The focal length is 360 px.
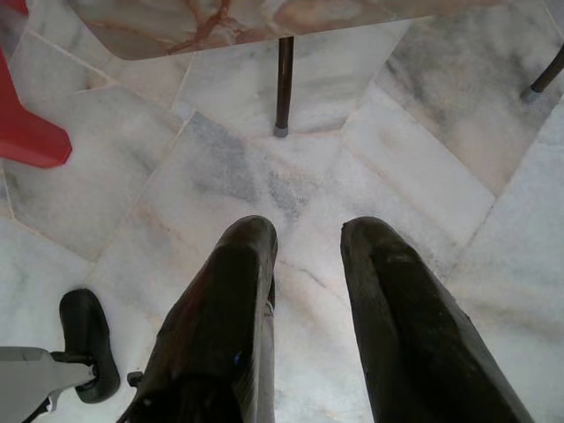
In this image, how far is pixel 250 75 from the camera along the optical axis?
0.675 m

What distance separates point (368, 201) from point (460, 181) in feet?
0.601

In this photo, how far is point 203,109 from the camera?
2.200 ft

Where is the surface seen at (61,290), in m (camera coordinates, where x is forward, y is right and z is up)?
(0.647, -0.401, -0.149)

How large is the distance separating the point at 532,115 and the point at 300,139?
45.7 centimetres

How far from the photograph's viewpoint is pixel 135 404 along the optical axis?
7.3 centimetres

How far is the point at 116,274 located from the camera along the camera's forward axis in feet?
2.133

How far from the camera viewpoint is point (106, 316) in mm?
646

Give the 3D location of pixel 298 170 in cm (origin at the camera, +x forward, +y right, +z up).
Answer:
(66.7, 3.3, 7.1)

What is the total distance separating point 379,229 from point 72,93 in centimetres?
75.1

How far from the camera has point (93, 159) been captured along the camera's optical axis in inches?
26.05

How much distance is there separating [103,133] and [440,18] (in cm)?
69.0

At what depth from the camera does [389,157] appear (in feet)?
2.212

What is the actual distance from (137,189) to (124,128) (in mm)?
118

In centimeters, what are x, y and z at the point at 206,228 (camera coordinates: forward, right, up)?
(65.9, -13.7, -3.7)

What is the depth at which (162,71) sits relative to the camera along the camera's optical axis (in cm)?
67.3

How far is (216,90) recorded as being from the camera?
26.49 inches

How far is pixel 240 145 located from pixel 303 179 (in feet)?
0.442
